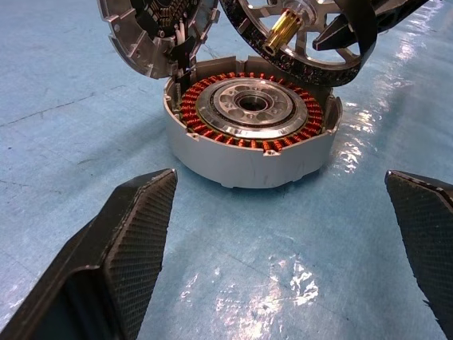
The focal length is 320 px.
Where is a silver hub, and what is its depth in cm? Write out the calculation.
Pixel: (245, 108)
Edges: (198, 108), (306, 108)
Apparent span = 306 - 198 = 108 px
True span ~ 5.8 cm
Distance = focal length * true span / apparent span = 320 * 5.8 / 108 = 17.2 cm
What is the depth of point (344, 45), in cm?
15.2
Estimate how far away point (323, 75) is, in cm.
16.2
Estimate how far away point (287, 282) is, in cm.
12.4
